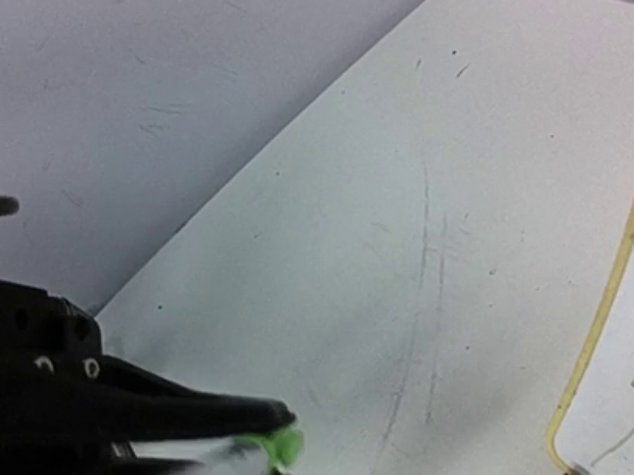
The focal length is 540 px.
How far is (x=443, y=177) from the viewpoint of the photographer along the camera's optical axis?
483 mm

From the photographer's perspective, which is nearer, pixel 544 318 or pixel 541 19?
pixel 544 318

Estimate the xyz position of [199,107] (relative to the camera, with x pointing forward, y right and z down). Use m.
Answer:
(0.597, -0.134, -0.151)

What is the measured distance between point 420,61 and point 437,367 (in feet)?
1.252

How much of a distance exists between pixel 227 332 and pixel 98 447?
390mm

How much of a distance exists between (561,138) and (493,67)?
0.138m

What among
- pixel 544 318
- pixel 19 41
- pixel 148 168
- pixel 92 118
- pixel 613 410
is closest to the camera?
pixel 613 410

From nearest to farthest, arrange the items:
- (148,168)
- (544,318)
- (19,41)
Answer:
(544,318), (19,41), (148,168)

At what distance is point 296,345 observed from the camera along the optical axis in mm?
449

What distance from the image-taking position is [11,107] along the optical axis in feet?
1.558

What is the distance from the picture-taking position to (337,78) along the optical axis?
688 mm

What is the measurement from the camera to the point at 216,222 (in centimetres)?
60.1

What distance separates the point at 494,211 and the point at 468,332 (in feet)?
0.368

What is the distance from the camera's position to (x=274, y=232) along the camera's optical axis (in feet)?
1.794

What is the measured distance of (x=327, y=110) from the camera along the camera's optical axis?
631 mm

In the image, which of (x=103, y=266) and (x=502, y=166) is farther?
(x=103, y=266)

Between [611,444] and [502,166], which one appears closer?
[611,444]

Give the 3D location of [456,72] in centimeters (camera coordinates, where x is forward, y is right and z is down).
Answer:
(56.4, 15.5, -18.4)

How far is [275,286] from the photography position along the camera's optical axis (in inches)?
19.69

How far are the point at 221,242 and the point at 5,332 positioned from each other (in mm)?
436

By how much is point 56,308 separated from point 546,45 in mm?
547

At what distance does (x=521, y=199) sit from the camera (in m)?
0.429

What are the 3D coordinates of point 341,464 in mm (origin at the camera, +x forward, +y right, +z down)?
(365, 19, 165)
